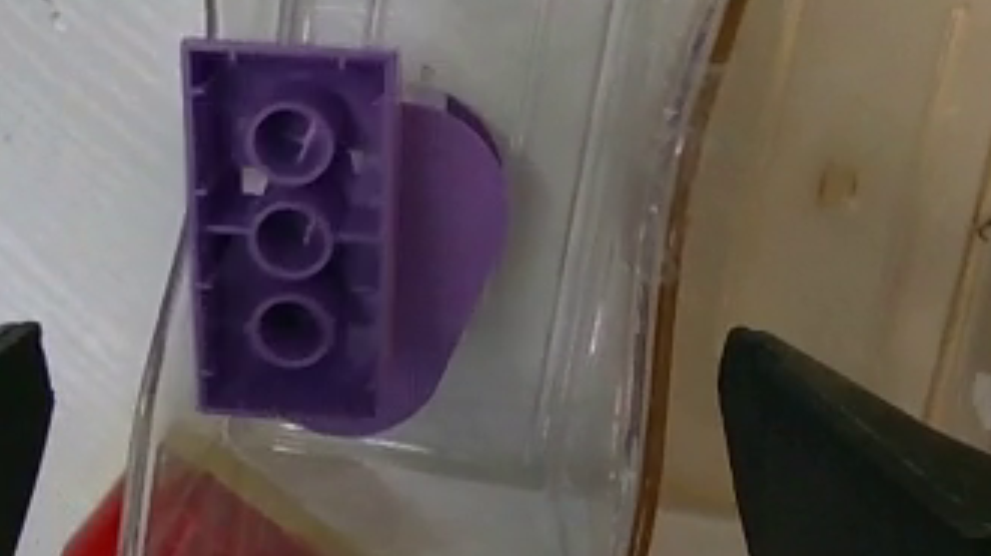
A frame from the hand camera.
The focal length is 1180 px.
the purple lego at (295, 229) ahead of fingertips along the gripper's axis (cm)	3.6
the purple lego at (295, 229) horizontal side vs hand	left
